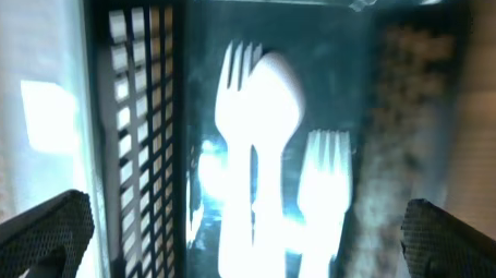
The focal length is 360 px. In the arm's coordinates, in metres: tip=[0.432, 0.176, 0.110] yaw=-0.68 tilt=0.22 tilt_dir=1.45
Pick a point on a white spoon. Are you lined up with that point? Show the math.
White spoon: pixel (275, 94)
Where the gripper would land: (267, 108)
Gap right in the image ≈ 0.004 m
Gap up in the image ≈ 0.008 m
Image right, in the arm's axes = (cos(yaw), sin(yaw)) = (cos(-0.68), sin(-0.68)) = (0.778, -0.629)
Image up, in the arm's axes = (-sin(yaw), cos(yaw)) = (0.629, 0.778)
Move = gap right · image right + gap up · image up = 0.004 · (0.778, -0.629) + 0.008 · (0.629, 0.778) = (0.008, 0.004) m
Goal = tip + move = (0.432, 0.176) + (0.008, 0.004) = (0.440, 0.180) m
Length of the move = √(0.008² + 0.004²) = 0.009 m
Lined up (within 0.02 m)? 0.009 < 0.02, so yes
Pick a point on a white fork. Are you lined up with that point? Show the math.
White fork: pixel (326, 172)
Where the gripper would land: (267, 108)
Gap right in the image ≈ 0.034 m
Gap up in the image ≈ -0.039 m
Image right, in the arm's axes = (cos(yaw), sin(yaw)) = (cos(-0.68), sin(-0.68)) = (0.778, -0.629)
Image up, in the arm's axes = (-sin(yaw), cos(yaw)) = (0.629, 0.778)
Move = gap right · image right + gap up · image up = 0.034 · (0.778, -0.629) + (-0.039) · (0.629, 0.778) = (0.002, -0.052) m
Goal = tip + move = (0.432, 0.176) + (0.002, -0.052) = (0.434, 0.124) m
Length of the move = √(0.002² + (-0.052)²) = 0.052 m
Lined up (within 0.02 m)? 0.052 ≥ 0.02, so no
